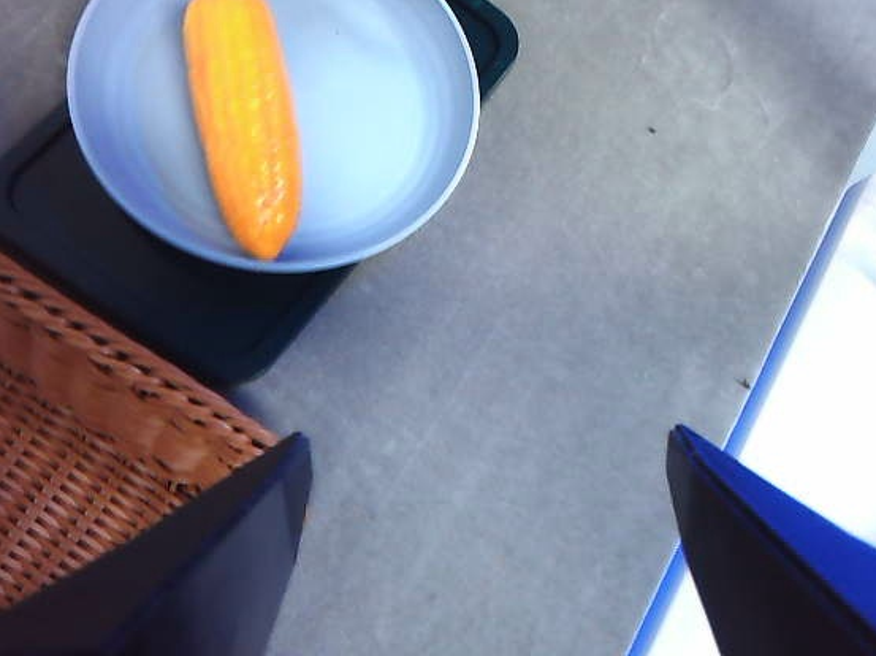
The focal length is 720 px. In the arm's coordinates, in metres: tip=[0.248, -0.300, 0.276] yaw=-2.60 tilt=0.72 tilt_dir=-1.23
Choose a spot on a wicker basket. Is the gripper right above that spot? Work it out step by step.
Wicker basket: pixel (68, 452)
Where the gripper would land: (405, 504)
Offset right in the image ~ -0.151 m
Offset up in the image ~ 0.021 m
Image right, in the arm's axes = (cos(yaw), sin(yaw)) = (cos(-2.60), sin(-2.60)) = (-0.857, -0.516)
Image up, in the arm's axes = (-sin(yaw), cos(yaw)) = (0.516, -0.857)
Move = offset right * image right + offset up * image up = -0.151 * (-0.857, -0.516) + 0.021 * (0.516, -0.857) = (0.140, 0.060) m
Target = tip + move = (0.248, -0.300) + (0.140, 0.060) = (0.388, -0.240) m
Distance to move = sqrt(0.140**2 + 0.060**2) = 0.152 m
Lined up (within 0.02 m)? 0.152 >= 0.02, so no
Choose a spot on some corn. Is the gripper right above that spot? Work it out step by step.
Corn: pixel (244, 119)
Where the gripper would land: (405, 504)
Offset right in the image ~ -0.088 m
Offset up in the image ~ 0.176 m
Image right, in the arm's axes = (cos(yaw), sin(yaw)) = (cos(-2.60), sin(-2.60)) = (-0.857, -0.516)
Image up, in the arm's axes = (-sin(yaw), cos(yaw)) = (0.516, -0.857)
Move = offset right * image right + offset up * image up = -0.088 * (-0.857, -0.516) + 0.176 * (0.516, -0.857) = (0.166, -0.105) m
Target = tip + move = (0.248, -0.300) + (0.166, -0.105) = (0.414, -0.405) m
Distance to move = sqrt(0.166**2 + (-0.105)**2) = 0.196 m
Lined up (within 0.02 m)? 0.196 >= 0.02, so no
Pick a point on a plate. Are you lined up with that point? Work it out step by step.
Plate: pixel (385, 102)
Where the gripper would land: (405, 504)
Offset right in the image ~ -0.021 m
Offset up in the image ~ 0.218 m
Image right, in the arm's axes = (cos(yaw), sin(yaw)) = (cos(-2.60), sin(-2.60)) = (-0.857, -0.516)
Image up, in the arm's axes = (-sin(yaw), cos(yaw)) = (0.516, -0.857)
Move = offset right * image right + offset up * image up = -0.021 * (-0.857, -0.516) + 0.218 * (0.516, -0.857) = (0.130, -0.176) m
Target = tip + move = (0.248, -0.300) + (0.130, -0.176) = (0.378, -0.476) m
Distance to move = sqrt(0.130**2 + (-0.176)**2) = 0.219 m
Lined up (within 0.02 m)? 0.219 >= 0.02, so no
